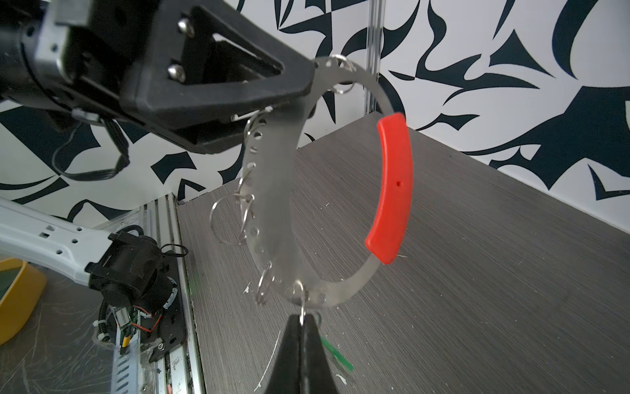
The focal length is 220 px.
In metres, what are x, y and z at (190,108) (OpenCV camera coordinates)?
(-0.050, -0.039, 0.101)

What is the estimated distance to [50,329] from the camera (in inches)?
16.25

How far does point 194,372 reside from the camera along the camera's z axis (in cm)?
33.6

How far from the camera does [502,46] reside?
448 millimetres

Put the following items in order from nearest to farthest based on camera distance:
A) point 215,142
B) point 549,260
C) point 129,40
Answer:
point 129,40
point 215,142
point 549,260

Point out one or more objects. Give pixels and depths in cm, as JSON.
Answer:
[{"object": "small white label", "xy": [120, 318], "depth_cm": 36.6}]

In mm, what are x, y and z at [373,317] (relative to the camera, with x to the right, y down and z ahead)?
(116, 175, 349)

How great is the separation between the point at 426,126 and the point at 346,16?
0.38 metres

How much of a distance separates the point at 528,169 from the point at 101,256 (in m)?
0.82

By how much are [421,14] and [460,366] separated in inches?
27.58

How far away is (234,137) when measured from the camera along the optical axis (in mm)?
138

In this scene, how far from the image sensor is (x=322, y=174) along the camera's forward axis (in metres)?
0.60

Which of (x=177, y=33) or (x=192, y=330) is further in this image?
(x=192, y=330)

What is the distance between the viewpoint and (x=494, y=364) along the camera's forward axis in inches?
11.42

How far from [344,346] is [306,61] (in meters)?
0.35

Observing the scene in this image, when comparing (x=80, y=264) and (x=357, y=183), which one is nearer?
(x=80, y=264)

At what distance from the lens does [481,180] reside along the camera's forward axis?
1.642 feet

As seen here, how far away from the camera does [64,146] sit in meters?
0.49
